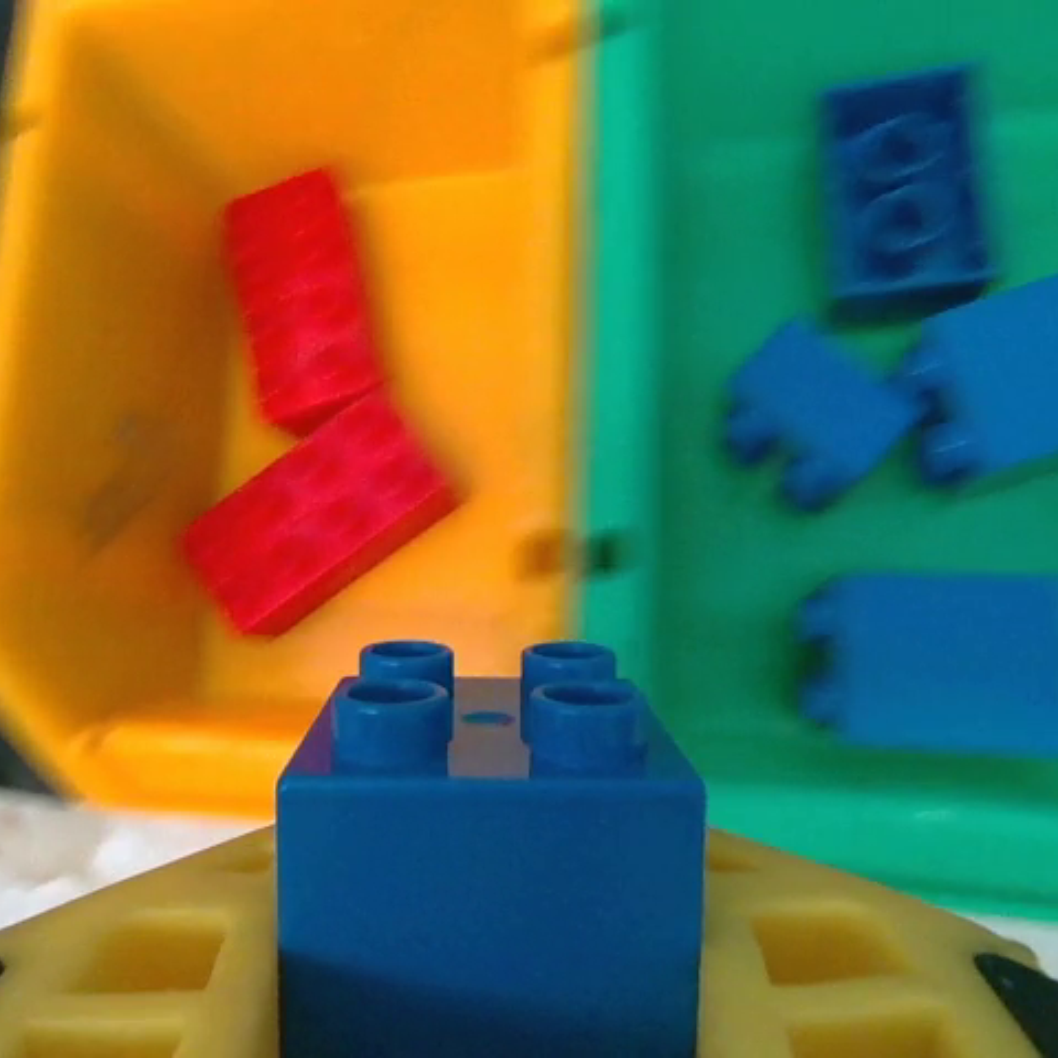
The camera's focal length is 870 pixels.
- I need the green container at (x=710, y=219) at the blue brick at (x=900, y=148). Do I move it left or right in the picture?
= right
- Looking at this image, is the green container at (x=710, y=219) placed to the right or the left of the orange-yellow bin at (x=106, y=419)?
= right
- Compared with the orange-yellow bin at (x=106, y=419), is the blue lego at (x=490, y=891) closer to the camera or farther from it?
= closer
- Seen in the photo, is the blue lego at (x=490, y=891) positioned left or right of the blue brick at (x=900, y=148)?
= left
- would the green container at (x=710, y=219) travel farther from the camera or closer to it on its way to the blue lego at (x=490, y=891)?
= closer
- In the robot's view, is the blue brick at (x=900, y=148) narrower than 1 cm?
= no
